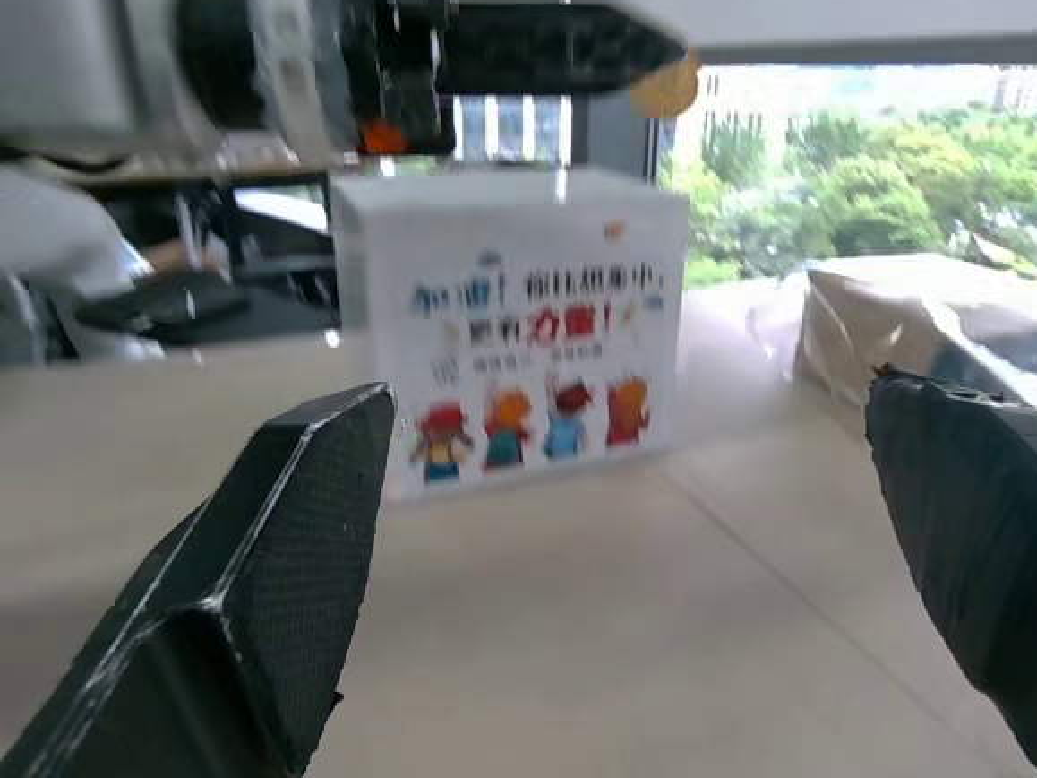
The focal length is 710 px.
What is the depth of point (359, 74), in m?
0.19
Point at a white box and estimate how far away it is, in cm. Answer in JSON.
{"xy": [516, 321], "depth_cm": 32.4}
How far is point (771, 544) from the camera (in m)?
0.33
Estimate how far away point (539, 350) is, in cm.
33.5
